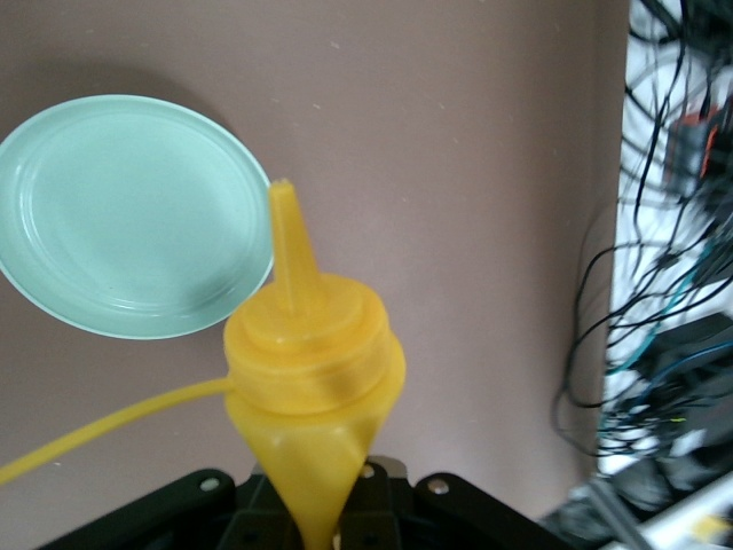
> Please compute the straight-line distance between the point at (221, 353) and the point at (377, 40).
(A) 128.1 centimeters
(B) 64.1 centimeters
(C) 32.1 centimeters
C
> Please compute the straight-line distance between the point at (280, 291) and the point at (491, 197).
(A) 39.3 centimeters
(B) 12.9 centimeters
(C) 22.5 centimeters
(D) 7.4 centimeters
A
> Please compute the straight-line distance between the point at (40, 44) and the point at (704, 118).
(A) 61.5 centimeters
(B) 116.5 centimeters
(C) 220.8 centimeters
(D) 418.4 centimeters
A
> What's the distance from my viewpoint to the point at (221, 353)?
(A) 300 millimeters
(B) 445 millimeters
B
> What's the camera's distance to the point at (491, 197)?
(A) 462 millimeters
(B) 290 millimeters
A
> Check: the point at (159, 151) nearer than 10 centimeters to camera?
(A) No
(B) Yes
A
